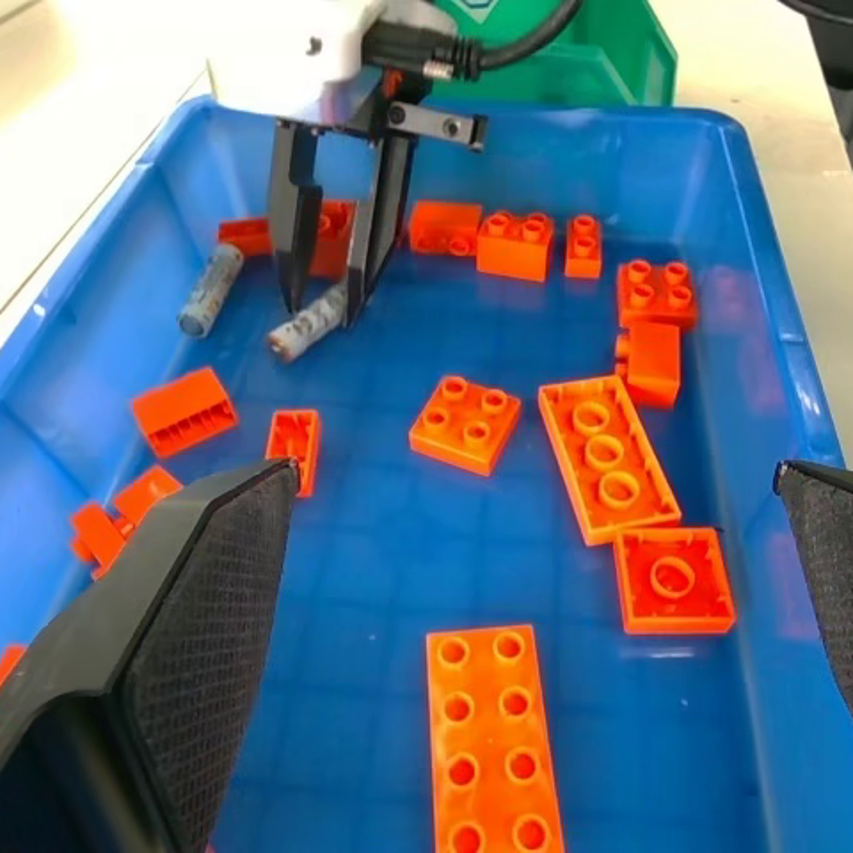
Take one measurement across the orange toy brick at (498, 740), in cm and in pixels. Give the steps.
Real size ≈ 3.0 cm
Opposite edges: (430, 745), (547, 738)
Apparent size = √((547 − 430)² + (745 − 738)²) = 117 px
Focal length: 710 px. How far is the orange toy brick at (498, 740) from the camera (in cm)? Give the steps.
Depth = focal length × real size ÷ apparent size = 710 × 3.0 ÷ 117 = 18.2 cm
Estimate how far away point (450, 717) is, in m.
0.183
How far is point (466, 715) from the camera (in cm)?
18.3
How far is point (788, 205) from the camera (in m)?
0.327
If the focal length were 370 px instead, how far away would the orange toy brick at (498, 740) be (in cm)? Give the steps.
Depth = focal length × real size ÷ apparent size = 370 × 3.0 ÷ 117 = 9.5 cm
